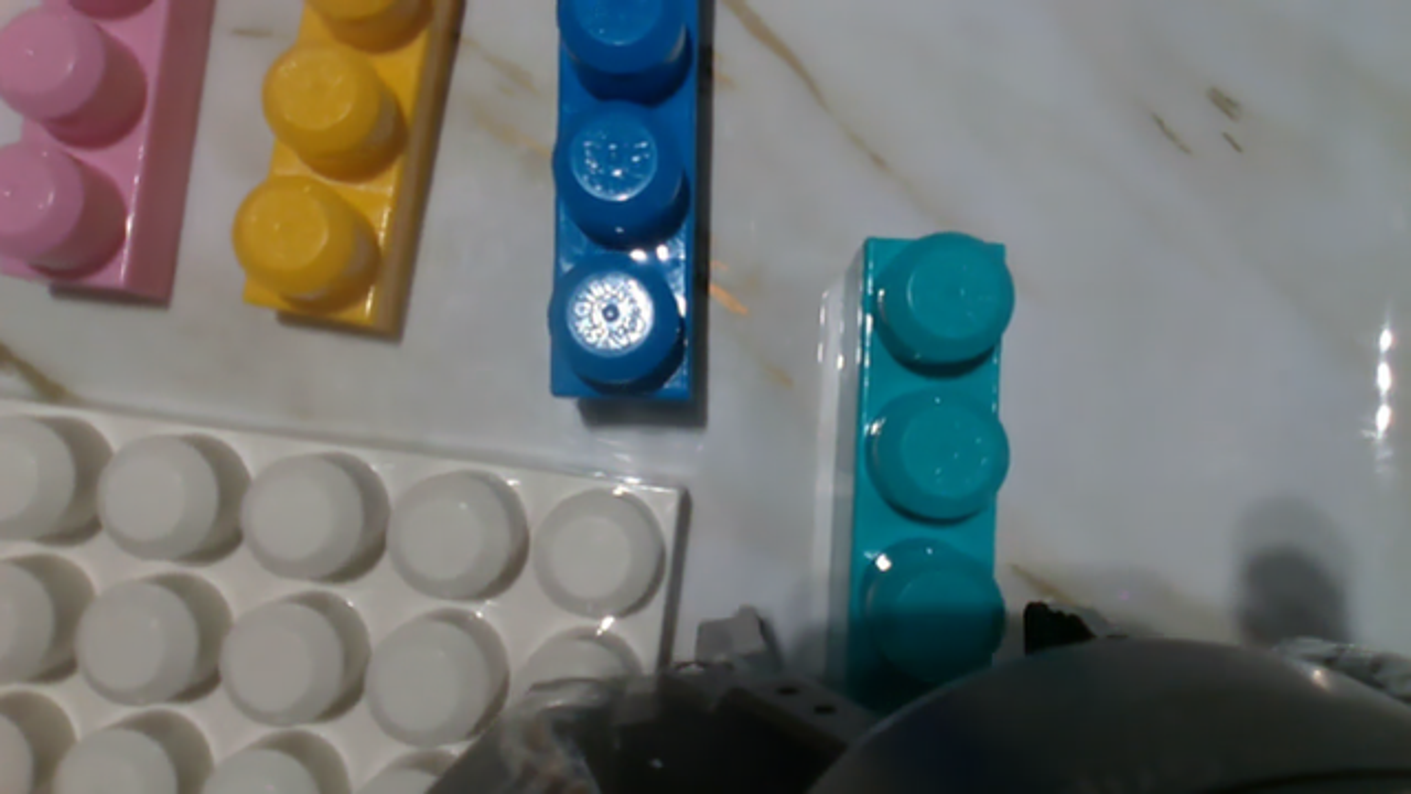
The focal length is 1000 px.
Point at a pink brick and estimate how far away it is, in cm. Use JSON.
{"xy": [100, 56], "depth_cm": 22.7}
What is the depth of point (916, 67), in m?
0.263
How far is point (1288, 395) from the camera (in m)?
0.257
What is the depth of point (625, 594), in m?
0.214
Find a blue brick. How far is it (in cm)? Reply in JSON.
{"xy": [629, 54], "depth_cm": 20.7}
